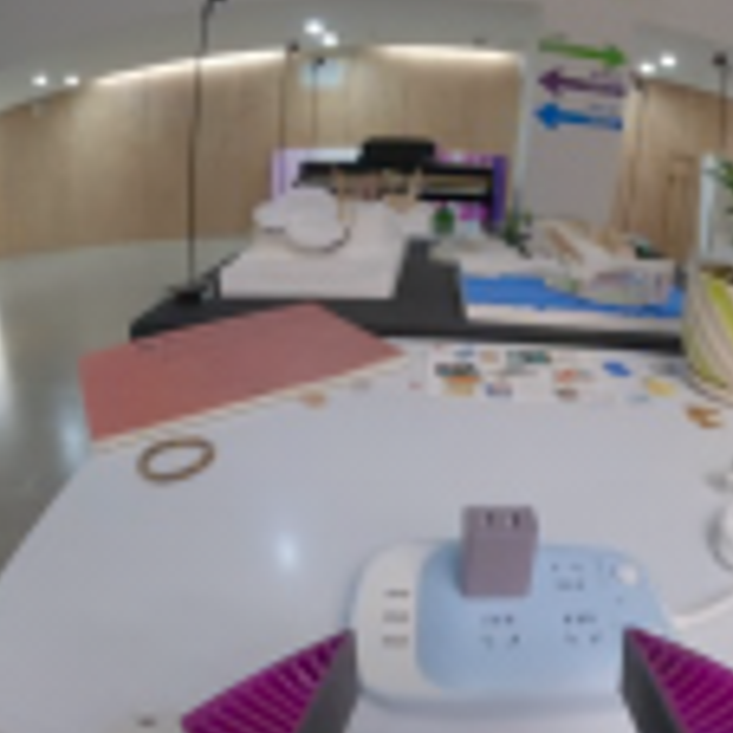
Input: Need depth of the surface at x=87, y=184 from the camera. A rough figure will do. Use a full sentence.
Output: From where the picture was taken, the surface at x=87, y=184 is about 5.8 m away.
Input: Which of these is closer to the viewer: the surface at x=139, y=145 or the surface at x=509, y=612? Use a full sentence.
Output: Measured from the camera, the closer of the surface at x=139, y=145 and the surface at x=509, y=612 is the surface at x=509, y=612.
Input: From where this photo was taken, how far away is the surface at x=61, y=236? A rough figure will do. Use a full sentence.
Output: Seen from the camera, the surface at x=61, y=236 lies at a depth of 6.0 m.
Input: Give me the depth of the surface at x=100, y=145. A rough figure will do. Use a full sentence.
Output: The z-distance from the camera to the surface at x=100, y=145 is 5.6 m.
